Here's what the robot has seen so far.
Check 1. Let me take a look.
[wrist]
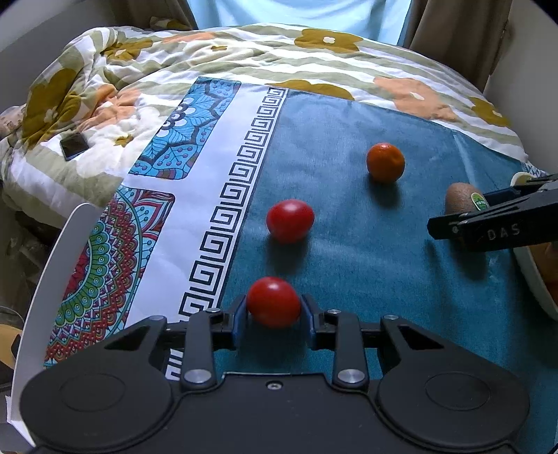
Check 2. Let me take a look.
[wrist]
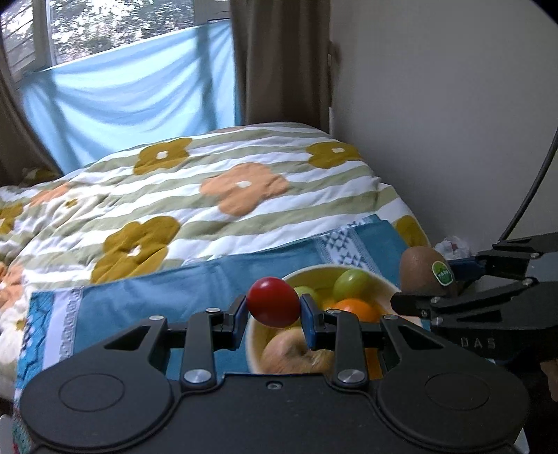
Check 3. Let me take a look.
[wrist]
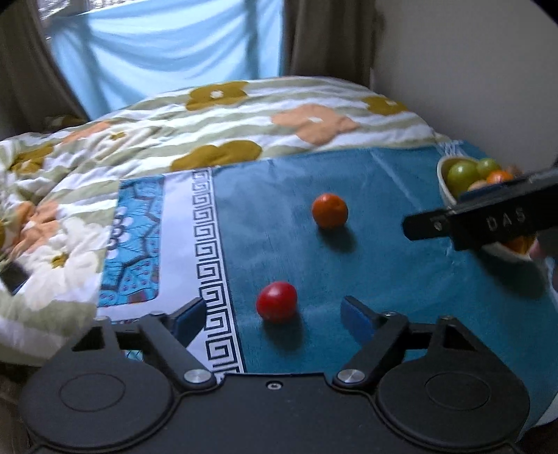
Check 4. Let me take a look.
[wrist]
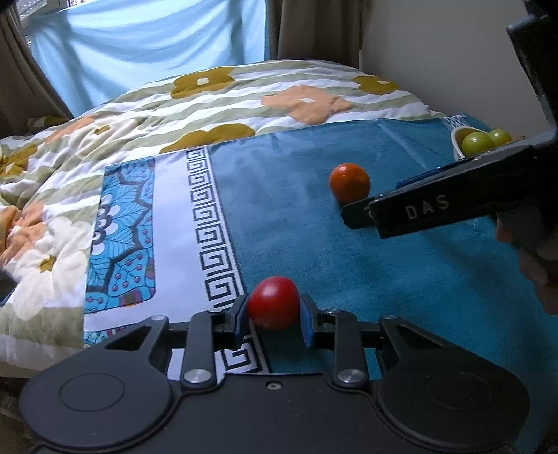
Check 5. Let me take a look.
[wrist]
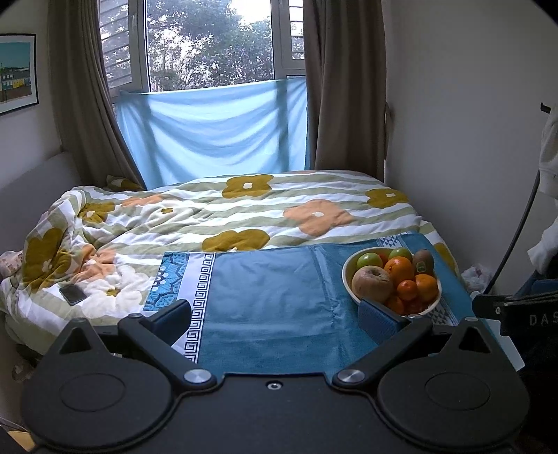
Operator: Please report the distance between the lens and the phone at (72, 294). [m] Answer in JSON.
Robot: {"value_m": 0.725}
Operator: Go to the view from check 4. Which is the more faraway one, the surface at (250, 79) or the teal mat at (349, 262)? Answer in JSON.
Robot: {"value": "surface at (250, 79)"}
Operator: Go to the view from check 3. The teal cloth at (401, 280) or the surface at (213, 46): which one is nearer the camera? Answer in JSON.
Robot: {"value": "teal cloth at (401, 280)"}
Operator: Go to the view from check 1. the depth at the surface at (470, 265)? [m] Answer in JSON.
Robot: {"value_m": 0.183}
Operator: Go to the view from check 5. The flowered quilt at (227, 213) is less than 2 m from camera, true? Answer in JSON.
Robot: {"value": true}
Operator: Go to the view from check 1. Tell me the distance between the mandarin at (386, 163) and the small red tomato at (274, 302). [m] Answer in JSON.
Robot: {"value_m": 0.154}
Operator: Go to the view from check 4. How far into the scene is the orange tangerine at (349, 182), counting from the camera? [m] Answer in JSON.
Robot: {"value_m": 0.204}
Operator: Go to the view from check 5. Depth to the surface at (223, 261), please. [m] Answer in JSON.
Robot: {"value_m": 0.576}
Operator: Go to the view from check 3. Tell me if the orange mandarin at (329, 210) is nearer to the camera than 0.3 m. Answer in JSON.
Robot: {"value": true}
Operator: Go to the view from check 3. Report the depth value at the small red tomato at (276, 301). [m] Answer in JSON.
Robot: {"value_m": 0.188}
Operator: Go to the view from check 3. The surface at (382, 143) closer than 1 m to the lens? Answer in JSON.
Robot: {"value": true}
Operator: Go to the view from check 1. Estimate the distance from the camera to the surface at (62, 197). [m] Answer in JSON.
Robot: {"value_m": 0.465}
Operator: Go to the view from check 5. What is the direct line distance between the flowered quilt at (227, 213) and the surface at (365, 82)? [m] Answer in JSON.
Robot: {"value_m": 1.174}
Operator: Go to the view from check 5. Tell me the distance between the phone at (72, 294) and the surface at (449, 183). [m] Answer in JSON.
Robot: {"value_m": 1.653}
